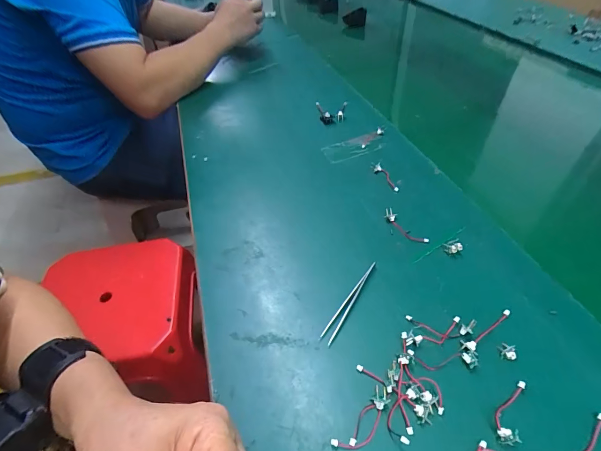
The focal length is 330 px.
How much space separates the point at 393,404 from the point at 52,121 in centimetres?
96.8

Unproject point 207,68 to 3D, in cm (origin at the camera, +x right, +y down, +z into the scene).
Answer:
(-23.2, -39.0, 84.6)

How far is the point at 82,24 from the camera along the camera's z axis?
673 millimetres

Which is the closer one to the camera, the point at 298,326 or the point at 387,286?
the point at 298,326

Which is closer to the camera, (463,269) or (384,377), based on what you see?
(384,377)

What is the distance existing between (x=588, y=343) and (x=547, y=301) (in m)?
0.046

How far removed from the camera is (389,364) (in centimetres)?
27.3

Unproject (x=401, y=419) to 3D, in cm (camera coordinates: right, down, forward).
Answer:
(7.8, 14.9, 24.6)

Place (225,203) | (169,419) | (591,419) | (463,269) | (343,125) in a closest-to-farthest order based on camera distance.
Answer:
(169,419)
(591,419)
(463,269)
(225,203)
(343,125)

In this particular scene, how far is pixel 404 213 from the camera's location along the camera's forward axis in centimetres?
41.4

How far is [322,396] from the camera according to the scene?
0.862 feet

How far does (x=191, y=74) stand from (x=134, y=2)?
0.420 metres

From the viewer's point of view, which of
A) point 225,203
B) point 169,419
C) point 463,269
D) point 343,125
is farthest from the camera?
point 343,125

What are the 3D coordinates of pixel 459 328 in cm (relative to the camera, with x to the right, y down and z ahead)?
(14.6, 9.5, 29.7)

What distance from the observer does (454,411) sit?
0.249 m

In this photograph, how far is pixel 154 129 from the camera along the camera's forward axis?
78.2 cm

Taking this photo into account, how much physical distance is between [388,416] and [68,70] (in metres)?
0.903

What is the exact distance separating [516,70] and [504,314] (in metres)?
1.462

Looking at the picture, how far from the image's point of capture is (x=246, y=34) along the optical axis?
2.841ft

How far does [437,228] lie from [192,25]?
1077 mm

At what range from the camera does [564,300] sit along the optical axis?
1.048 feet

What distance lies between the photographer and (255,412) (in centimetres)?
25.6

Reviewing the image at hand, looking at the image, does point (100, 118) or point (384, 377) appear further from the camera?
point (100, 118)
